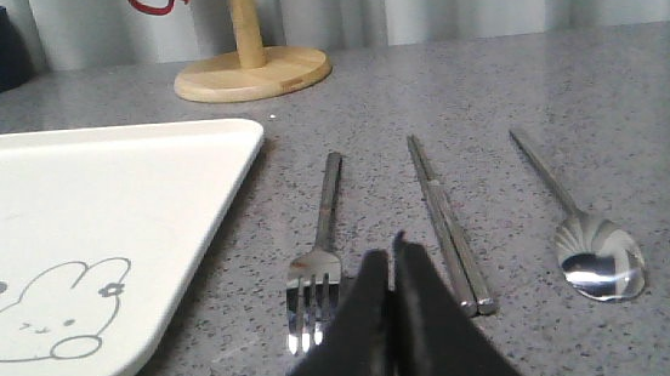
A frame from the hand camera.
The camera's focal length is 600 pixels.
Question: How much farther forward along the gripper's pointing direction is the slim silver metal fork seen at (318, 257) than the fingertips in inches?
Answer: Approx. 5.5 inches

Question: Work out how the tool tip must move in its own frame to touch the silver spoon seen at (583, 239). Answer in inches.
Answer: 3.5 inches right, then 3.0 inches down, then 5.9 inches forward

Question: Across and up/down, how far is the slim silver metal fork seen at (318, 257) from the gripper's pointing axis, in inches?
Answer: 1.4 inches left, then 3.2 inches down

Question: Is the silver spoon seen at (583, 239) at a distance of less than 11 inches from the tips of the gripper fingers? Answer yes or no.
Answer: Yes

